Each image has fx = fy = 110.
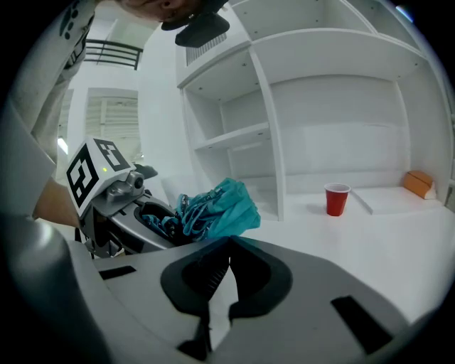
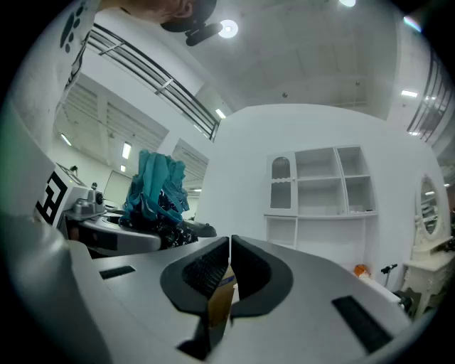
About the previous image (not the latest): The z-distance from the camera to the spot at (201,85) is 31.6 centimetres.
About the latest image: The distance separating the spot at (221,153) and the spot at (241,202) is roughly 119.1 centimetres.
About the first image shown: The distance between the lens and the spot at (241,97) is 43.8 centimetres.
